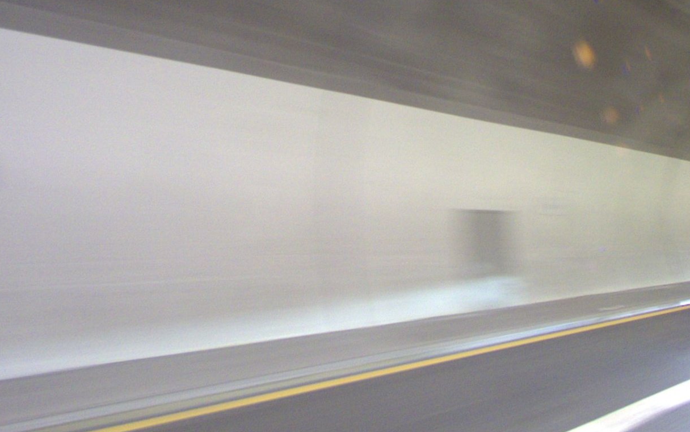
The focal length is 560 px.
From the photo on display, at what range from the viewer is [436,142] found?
8.50 m

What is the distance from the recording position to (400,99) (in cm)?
792

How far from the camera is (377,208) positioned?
7914 mm

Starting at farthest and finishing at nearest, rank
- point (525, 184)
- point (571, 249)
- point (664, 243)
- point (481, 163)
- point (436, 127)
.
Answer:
point (664, 243) → point (571, 249) → point (525, 184) → point (481, 163) → point (436, 127)

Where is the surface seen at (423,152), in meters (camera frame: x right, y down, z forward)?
(1.21, -0.92, 8.41)

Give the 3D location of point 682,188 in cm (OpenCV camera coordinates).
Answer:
(868, -68, 1374)

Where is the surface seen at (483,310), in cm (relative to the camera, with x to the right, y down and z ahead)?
(218, 141, 859)

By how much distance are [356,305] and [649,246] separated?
28.2 feet

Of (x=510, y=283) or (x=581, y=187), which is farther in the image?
(x=581, y=187)

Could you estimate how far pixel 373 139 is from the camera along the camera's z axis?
7.80 metres

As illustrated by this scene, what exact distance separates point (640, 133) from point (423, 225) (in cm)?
667

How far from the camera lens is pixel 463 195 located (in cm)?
898

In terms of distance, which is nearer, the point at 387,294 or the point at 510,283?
the point at 387,294

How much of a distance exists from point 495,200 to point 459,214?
0.90 m

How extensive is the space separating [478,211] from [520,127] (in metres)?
1.71

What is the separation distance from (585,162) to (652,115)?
2345mm

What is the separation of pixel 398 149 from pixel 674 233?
9.34m

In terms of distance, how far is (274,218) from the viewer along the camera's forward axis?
6983 mm

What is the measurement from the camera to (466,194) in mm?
9021

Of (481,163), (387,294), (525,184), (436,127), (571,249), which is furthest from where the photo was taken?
(571,249)

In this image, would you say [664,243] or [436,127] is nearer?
[436,127]

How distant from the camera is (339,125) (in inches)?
293

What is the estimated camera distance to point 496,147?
9318 millimetres
